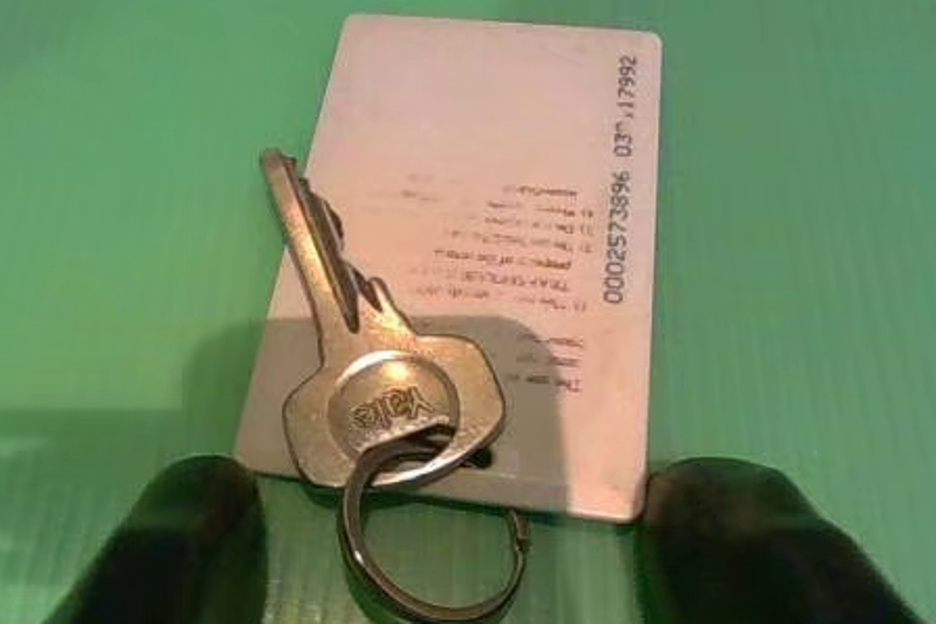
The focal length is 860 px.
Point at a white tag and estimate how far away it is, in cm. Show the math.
Position in the image: (481, 157)
Edges: (352, 261), (652, 274)
Apparent size = √((652 − 352)² + (274 − 261)²) = 300 px
Physical size ≈ 3.6 cm
Distance from the camera = focal length × physical size / apparent size = 860 × 3.6 / 300 = 10.3 cm
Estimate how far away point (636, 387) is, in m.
0.106
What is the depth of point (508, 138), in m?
0.105
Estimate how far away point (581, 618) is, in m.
0.096
